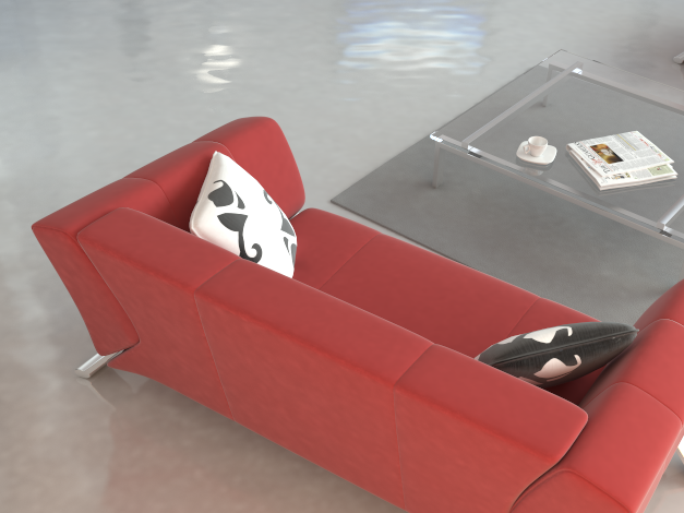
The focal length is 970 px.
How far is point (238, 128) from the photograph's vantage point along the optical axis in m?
3.20

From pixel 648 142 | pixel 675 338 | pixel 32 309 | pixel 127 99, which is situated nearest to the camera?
pixel 675 338

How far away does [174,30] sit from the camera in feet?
17.8

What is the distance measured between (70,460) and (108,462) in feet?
0.38

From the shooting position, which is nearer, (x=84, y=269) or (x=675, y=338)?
(x=675, y=338)

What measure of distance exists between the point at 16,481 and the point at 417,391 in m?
1.39

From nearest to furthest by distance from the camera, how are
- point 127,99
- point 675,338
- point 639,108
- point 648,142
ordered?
point 675,338, point 648,142, point 639,108, point 127,99

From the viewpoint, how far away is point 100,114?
466 cm

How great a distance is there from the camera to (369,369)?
224cm

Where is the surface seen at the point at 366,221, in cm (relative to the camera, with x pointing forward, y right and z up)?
(399, 10, 15)

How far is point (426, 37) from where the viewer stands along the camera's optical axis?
542 cm

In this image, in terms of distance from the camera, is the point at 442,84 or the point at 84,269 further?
the point at 442,84

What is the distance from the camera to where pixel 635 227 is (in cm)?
360

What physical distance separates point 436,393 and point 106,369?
1.50m

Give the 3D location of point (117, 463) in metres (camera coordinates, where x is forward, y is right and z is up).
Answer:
(2.96, -0.68, -0.63)

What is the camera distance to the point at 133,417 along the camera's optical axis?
311 cm

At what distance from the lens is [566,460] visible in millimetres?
2037

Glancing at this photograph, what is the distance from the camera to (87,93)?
190 inches

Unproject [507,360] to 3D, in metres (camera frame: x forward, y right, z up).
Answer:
(2.31, 0.40, -0.25)

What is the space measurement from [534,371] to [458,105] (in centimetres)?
267

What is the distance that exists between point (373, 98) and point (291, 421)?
254cm

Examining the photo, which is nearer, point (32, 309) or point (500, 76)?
point (32, 309)

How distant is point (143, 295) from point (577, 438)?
1212 millimetres
